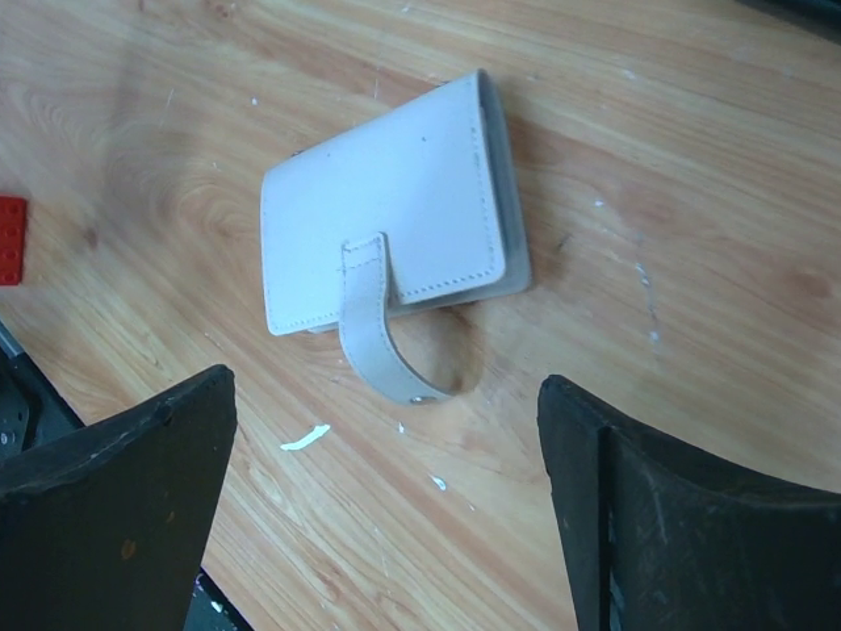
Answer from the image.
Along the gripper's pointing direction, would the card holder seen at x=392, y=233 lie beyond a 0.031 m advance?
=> Yes
